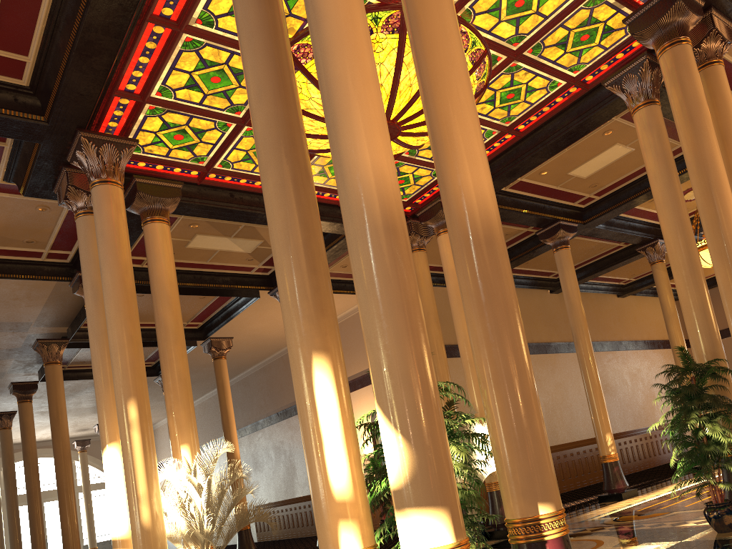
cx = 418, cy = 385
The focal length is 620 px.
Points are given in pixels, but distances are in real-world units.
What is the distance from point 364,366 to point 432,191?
23.8 ft

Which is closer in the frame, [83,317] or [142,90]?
[142,90]

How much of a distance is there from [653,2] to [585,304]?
45.1ft

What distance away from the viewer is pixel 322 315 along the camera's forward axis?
395 centimetres

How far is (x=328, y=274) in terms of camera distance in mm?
4106

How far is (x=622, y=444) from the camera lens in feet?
64.5

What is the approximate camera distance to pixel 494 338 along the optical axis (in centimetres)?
379

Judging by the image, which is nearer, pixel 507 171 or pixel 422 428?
pixel 422 428

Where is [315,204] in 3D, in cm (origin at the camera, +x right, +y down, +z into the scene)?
(-68, -121, 416)

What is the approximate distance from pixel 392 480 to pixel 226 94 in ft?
20.4

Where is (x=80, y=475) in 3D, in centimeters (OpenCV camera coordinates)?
(-1635, 444, 3048)

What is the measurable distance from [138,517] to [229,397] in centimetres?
1005

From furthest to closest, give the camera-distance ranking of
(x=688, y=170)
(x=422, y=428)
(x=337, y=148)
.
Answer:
1. (x=688, y=170)
2. (x=337, y=148)
3. (x=422, y=428)

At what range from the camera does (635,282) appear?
2088 centimetres

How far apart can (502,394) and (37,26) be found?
19.4 feet

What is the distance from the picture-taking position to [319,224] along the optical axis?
4.15 meters

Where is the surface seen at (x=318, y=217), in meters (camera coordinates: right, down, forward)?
(-0.66, -1.12, 4.15)

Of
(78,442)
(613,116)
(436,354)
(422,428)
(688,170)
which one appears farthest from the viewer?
(78,442)

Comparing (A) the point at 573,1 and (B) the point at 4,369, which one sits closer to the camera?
(A) the point at 573,1

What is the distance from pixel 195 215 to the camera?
9.68 metres

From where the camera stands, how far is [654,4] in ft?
22.5

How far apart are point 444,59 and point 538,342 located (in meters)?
14.6

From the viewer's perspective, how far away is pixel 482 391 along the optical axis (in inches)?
152
